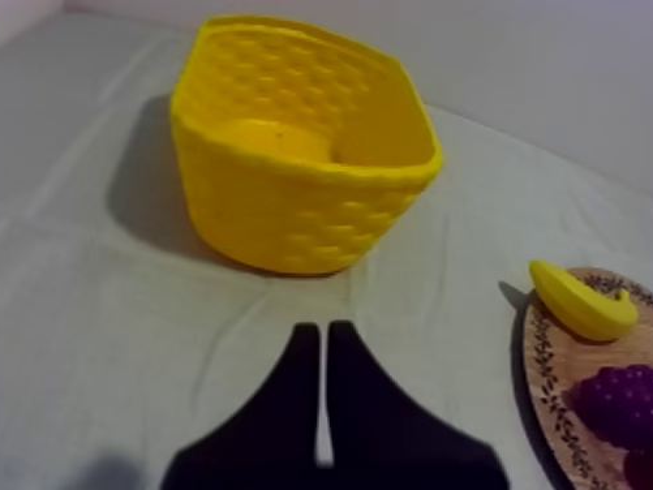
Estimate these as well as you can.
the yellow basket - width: 17.2 cm
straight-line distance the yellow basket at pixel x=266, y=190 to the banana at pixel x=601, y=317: 31.6 cm
